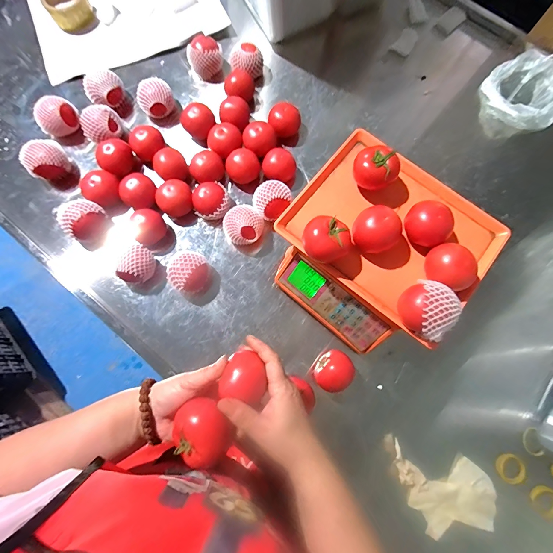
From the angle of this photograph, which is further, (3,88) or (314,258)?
(3,88)

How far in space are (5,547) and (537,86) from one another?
3.637ft

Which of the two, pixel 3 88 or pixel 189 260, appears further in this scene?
pixel 3 88

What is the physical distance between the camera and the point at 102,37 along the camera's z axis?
72.2cm

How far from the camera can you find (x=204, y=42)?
644 millimetres

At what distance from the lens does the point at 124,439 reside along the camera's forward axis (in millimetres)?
333

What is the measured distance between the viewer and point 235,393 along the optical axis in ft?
1.103

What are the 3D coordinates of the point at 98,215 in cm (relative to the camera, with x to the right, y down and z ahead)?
(-33.2, -11.4, 55.4)

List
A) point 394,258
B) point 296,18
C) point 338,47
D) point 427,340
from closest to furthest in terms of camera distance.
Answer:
point 427,340 < point 394,258 < point 296,18 < point 338,47

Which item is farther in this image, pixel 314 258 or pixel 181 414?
pixel 314 258

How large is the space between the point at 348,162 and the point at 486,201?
34.6 centimetres

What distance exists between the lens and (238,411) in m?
0.315

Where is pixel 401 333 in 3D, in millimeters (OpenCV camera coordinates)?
(223, 101, 529)

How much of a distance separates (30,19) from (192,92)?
43.7 centimetres

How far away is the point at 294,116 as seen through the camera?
614 millimetres

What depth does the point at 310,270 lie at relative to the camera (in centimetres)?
50.5

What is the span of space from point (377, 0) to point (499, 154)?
46.8cm

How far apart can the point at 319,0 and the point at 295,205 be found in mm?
532

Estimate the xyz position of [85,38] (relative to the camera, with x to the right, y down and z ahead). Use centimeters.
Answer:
(-45.9, -57.2, 71.5)

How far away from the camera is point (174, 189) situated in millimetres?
564

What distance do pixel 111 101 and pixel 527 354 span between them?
41.36 inches

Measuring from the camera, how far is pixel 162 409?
1.127 feet

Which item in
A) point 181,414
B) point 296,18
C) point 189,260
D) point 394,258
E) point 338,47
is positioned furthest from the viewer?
point 338,47
